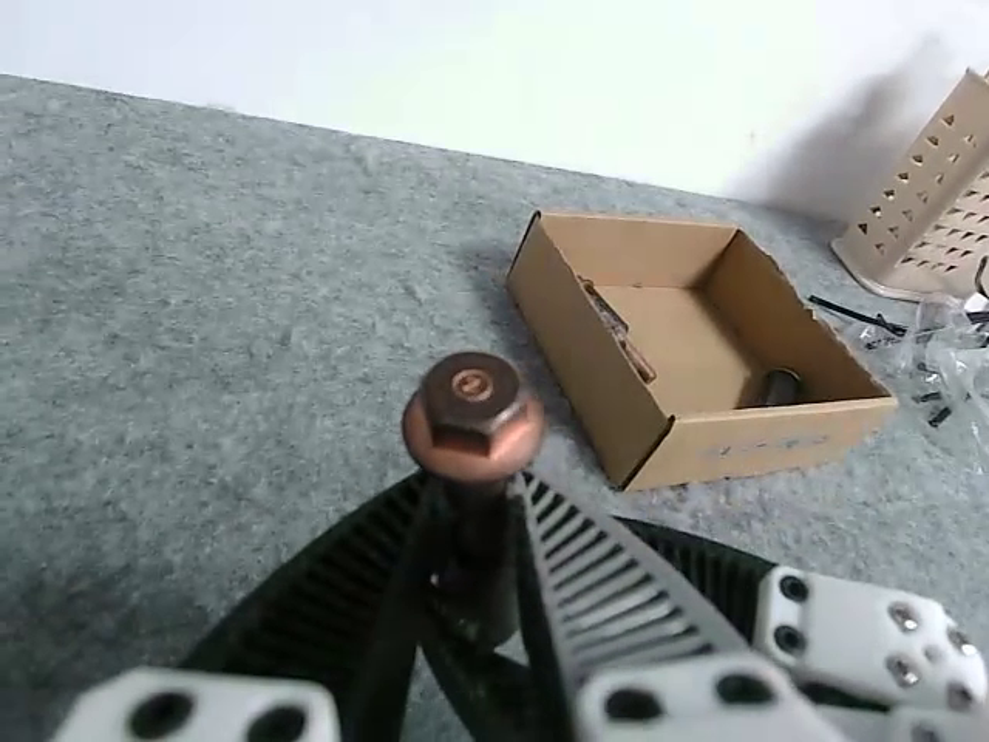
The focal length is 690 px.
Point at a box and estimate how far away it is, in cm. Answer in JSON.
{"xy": [713, 313], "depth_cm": 46.4}
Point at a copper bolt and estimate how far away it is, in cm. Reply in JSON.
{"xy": [472, 421], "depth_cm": 10.2}
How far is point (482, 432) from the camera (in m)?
0.102
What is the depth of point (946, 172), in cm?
50.8
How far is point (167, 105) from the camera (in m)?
0.428
